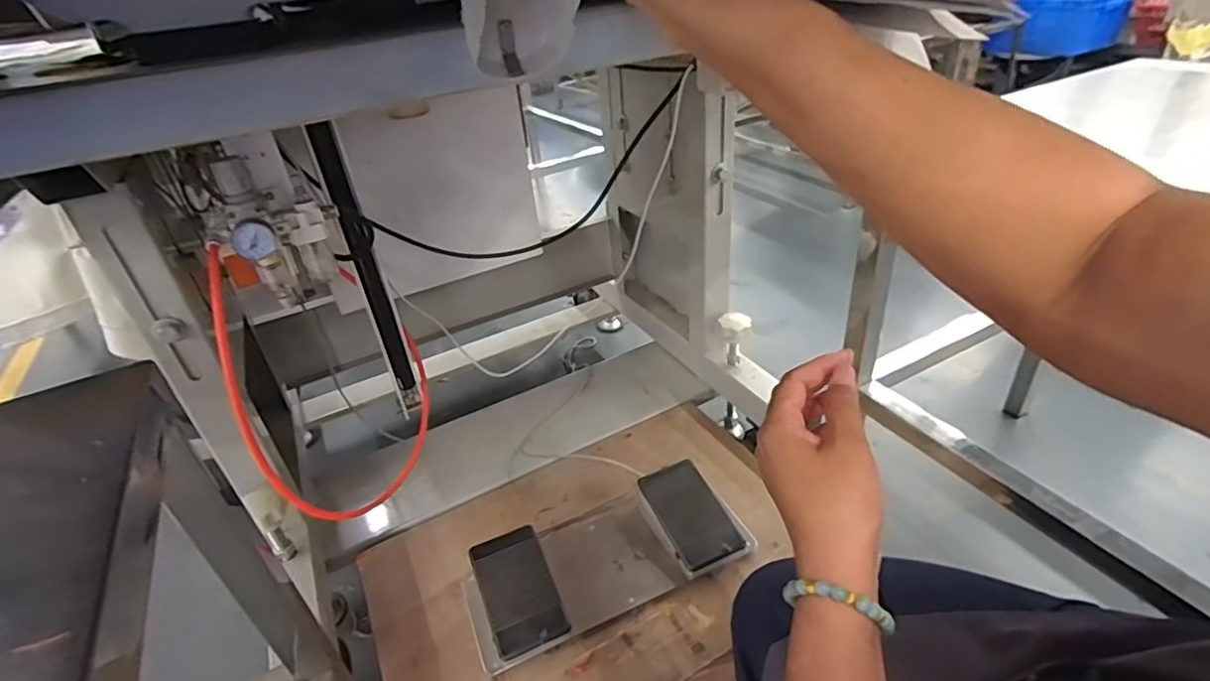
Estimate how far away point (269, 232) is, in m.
0.622
